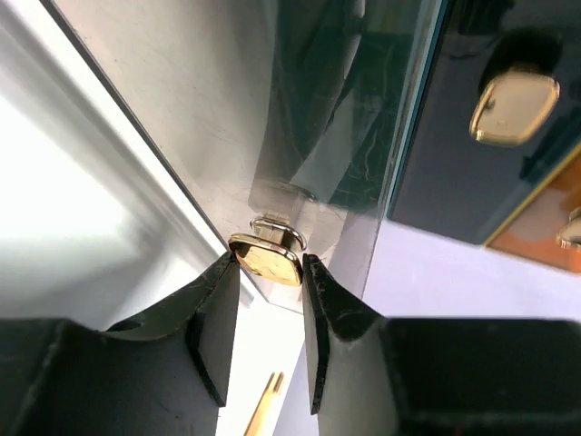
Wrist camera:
Camera-to-point column 558, row 163 range? -> Approx. 186mm
Find which of point column 113, row 114 and point column 196, row 342 lies farther from the camera. -> Point column 113, row 114
Tell me how far into the scene point column 200, row 226 sits, measured from the camera. -> Approx. 181mm
Camera-to-point column 526, row 370 range? -> Approx. 31mm
What's the straight distance from point column 447, row 17 over to point column 113, row 114? -> Approx. 131mm
How long would a straight line from point column 526, row 370 to point column 461, row 365 be? -> Approx. 6mm
Compared with point column 447, row 17, is point column 461, row 365 farther from the camera? True or false? -> False
Calculate the distance from point column 200, row 226 to point column 196, row 342. -> Approx. 111mm
